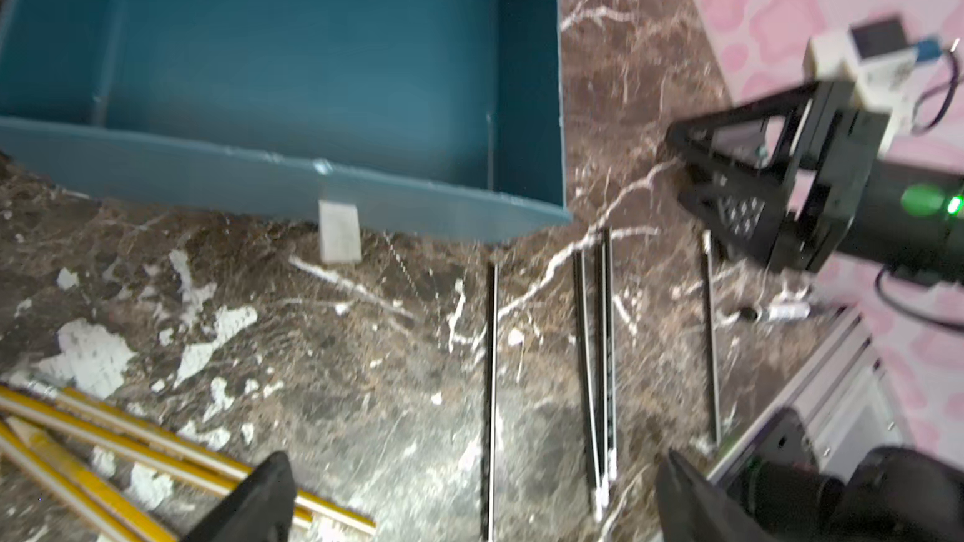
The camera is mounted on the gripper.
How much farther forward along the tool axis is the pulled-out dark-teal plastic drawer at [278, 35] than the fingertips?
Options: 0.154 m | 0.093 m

0.154 m

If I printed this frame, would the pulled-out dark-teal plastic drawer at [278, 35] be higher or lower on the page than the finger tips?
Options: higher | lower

higher

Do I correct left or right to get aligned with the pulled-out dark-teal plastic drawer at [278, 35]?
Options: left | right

left

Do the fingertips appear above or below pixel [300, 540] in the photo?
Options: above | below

above

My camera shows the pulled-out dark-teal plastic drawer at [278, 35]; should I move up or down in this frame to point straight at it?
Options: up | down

up

